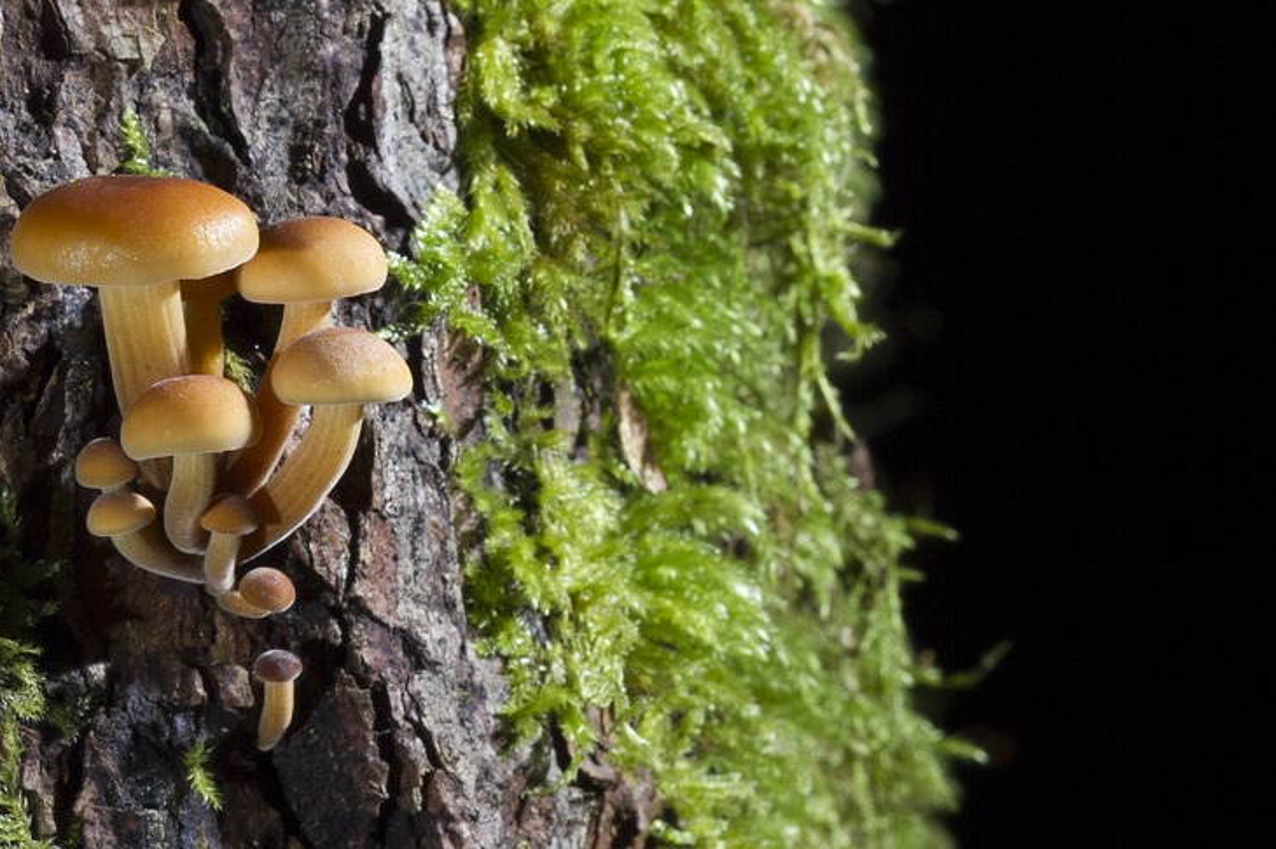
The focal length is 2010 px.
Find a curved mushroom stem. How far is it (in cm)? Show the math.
Location: (273, 406)
Edge pixels: (243, 493), (319, 299)
Apparent size = √((319 - 243)² + (493 - 299)²) = 208 px
Real size ≈ 2.7 cm
Distance = focal length × real size / apparent size = 2010 × 2.7 / 208 = 26.1 cm
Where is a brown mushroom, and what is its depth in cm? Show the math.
Location: (306, 304)
Edge pixels: (242, 493), (331, 217)
Apparent size = √((331 - 242)² + (493 - 217)²) = 290 px
Real size ≈ 3.6 cm
Distance = focal length × real size / apparent size = 2010 × 3.6 / 290 = 25.0 cm
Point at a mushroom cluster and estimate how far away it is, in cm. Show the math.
Location: (182, 386)
Edge pixels: (165, 180), (282, 727)
Apparent size = √((282 - 165)² + (727 - 180)²) = 559 px
Real size ≈ 6.8 cm
Distance = focal length × real size / apparent size = 2010 × 6.8 / 559 = 24.5 cm
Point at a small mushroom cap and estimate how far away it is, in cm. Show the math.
Location: (131, 233)
Edge pixels: (14, 236), (257, 227)
Apparent size = √((257 - 14)² + (236 - 227)²) = 243 px
Real size ≈ 2.8 cm
Distance = focal length × real size / apparent size = 2010 × 2.8 / 243 = 23.2 cm
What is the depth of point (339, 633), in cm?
26.4
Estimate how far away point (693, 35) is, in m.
0.32
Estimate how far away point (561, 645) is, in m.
0.28
